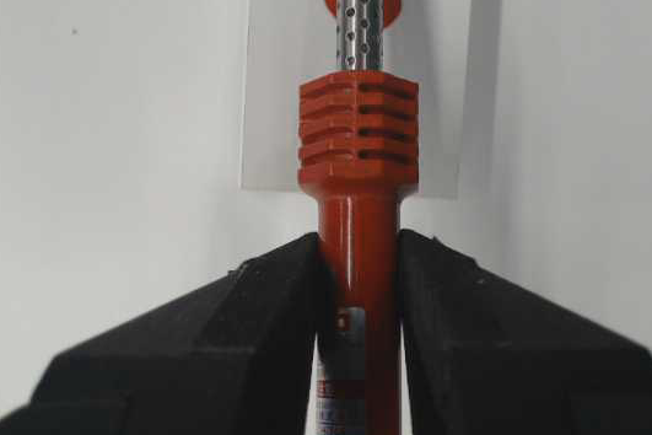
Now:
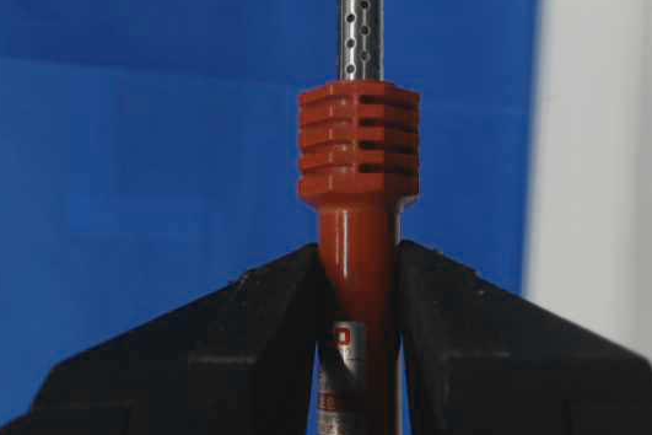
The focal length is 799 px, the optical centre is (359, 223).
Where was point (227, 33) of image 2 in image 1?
out of view
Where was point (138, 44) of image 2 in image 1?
out of view
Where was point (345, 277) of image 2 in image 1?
moved
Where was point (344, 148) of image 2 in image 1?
moved
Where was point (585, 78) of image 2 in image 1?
[0, 178]
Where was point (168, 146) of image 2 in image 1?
out of view
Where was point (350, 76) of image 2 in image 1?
moved
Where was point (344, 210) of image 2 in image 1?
moved
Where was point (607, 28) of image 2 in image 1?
[33, 97]
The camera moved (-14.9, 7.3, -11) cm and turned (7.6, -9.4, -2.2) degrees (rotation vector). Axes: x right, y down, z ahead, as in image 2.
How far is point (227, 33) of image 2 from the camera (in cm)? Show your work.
In image 1: out of view, so can't triangulate
Depth by eye ≈ 32.0 cm
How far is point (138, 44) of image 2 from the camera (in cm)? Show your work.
In image 1: out of view, so can't triangulate
Depth by eye ≈ 31.8 cm
